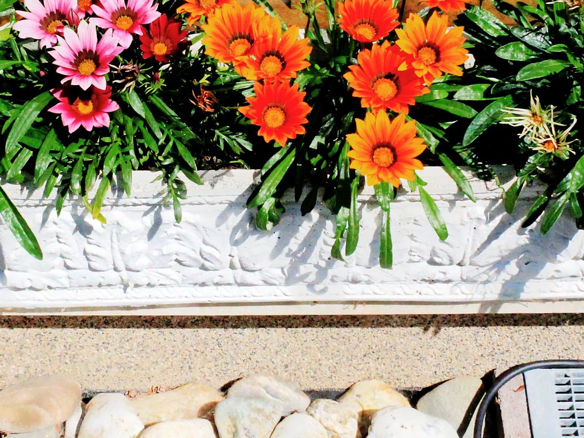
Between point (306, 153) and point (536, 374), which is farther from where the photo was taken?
point (536, 374)

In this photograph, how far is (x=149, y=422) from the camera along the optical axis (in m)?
2.69

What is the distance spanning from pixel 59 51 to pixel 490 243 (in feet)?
3.49

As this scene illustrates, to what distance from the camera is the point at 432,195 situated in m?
2.33

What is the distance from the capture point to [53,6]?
6.75 ft

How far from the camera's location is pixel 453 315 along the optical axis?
273 centimetres

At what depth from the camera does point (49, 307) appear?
8.39 feet

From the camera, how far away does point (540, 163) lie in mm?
2267

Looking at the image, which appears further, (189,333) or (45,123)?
(189,333)

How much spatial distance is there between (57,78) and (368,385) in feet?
3.74

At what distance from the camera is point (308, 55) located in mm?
2122

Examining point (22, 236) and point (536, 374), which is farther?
point (536, 374)

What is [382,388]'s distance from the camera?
2767 millimetres

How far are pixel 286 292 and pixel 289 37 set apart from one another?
2.45 feet

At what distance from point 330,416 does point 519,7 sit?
1080 millimetres

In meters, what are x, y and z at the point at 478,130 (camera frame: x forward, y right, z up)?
(2.23, 0.39, 0.19)

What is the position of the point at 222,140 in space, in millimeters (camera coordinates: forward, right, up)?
(2328, -154, 173)

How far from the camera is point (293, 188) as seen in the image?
7.58 feet

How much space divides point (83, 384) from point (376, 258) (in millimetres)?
867

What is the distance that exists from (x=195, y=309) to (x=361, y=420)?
19.7 inches

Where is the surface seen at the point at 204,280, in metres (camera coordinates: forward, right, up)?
(2.50, -0.20, -0.14)
